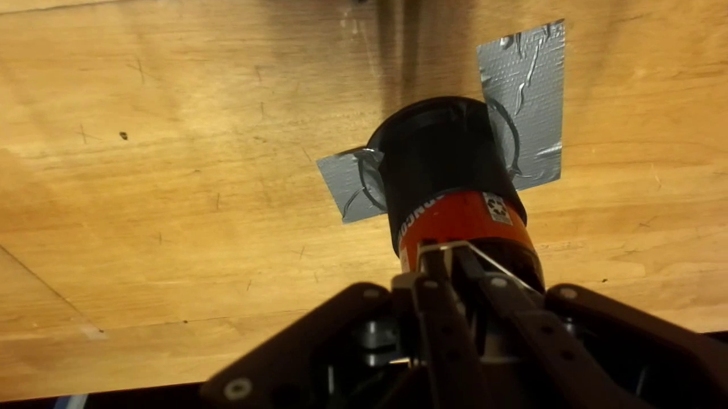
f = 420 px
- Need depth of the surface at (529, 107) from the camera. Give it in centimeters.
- It's roughly 27.2 cm from the lens.
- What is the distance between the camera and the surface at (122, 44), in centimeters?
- 22.6 cm or so.
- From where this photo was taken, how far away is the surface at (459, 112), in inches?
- That's 10.3 in.
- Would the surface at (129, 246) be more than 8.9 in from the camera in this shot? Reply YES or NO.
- YES.
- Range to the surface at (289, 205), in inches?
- About 12.7 in.
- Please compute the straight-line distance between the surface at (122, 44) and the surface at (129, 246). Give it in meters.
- Close to 0.180 m.
